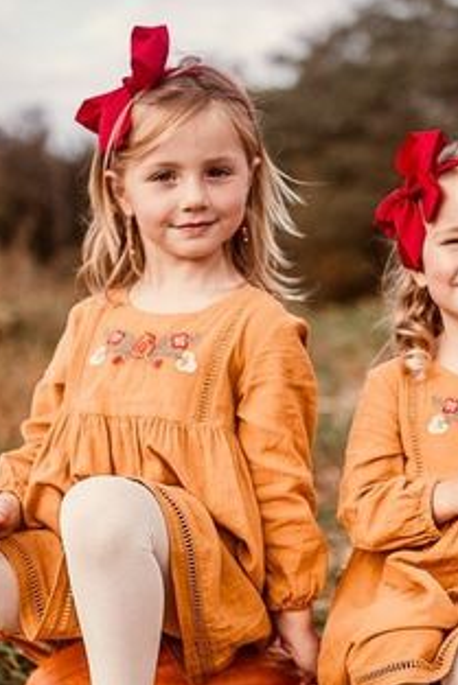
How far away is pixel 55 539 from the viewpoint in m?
2.66

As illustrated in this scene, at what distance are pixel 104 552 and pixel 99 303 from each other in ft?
2.80

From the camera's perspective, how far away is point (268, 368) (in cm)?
271

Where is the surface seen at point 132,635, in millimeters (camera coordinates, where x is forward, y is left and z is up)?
(2290, 178, -539)

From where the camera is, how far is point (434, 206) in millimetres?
2687

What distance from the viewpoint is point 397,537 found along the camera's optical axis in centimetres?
255

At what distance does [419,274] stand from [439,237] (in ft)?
0.40

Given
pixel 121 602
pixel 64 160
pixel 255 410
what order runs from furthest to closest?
pixel 64 160
pixel 255 410
pixel 121 602

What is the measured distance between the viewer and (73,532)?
231 centimetres

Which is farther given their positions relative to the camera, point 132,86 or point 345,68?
point 345,68

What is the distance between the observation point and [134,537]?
7.56ft

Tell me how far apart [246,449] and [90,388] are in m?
0.37

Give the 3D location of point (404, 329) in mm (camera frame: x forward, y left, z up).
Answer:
(2838, -393, 28)

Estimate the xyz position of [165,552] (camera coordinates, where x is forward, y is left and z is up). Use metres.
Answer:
(2.42, 0.12, -0.41)

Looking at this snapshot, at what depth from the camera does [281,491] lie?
8.70 feet

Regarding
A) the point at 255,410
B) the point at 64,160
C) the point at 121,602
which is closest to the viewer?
the point at 121,602

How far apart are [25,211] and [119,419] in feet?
89.8

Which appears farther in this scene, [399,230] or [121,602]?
[399,230]

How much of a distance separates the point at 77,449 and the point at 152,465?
7.1 inches

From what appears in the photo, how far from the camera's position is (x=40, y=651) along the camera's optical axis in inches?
112

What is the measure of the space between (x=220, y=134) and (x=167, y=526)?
895 mm

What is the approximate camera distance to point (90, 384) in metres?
2.80
